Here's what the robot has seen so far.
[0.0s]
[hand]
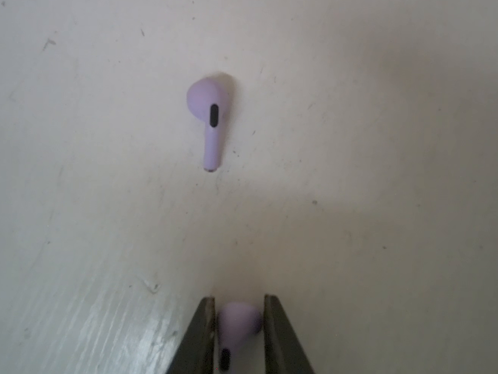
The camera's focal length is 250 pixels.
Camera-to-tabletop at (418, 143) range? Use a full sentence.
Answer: From the viewpoint of this photo, the tabletop at (418, 143) is 10 centimetres away.
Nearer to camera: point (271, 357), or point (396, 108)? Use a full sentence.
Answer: Of point (271, 357) and point (396, 108), the one in front from the camera's view is point (271, 357).
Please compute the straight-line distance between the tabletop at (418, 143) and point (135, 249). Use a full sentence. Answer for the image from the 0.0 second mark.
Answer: The vector from the tabletop at (418, 143) to point (135, 249) has a length of 12 centimetres.
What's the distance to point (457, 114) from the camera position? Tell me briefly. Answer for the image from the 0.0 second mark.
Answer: Point (457, 114) has a depth from the camera of 11 centimetres.
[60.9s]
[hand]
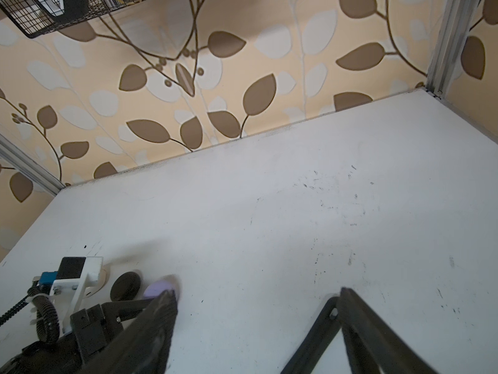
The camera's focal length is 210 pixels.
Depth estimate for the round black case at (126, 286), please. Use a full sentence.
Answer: The round black case at (126, 286) sits 37 centimetres from the camera.
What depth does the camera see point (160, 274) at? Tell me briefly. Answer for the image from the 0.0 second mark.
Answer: By my estimate, point (160, 274) is 10 centimetres from the camera.
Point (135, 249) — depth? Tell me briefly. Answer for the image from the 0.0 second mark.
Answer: The camera depth at point (135, 249) is 10 centimetres.
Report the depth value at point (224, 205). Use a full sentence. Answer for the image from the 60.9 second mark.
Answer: Relative to the camera, point (224, 205) sits at a depth of 44 centimetres.
